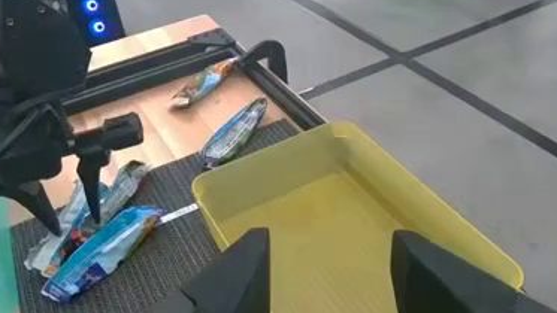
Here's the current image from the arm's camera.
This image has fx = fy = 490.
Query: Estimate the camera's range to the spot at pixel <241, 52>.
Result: Close to 774 mm.
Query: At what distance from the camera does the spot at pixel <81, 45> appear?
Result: It's about 381 mm away.
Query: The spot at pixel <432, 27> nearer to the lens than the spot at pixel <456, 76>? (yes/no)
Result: no
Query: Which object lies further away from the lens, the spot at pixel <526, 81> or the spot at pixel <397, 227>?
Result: The spot at pixel <526, 81>.
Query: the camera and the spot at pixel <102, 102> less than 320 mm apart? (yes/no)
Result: no
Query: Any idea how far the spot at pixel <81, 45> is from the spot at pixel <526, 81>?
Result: That's roughly 2197 mm.
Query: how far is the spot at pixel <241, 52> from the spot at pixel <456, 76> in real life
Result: approx 1715 mm
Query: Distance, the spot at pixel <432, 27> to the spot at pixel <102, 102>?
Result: Looks like 2293 mm.
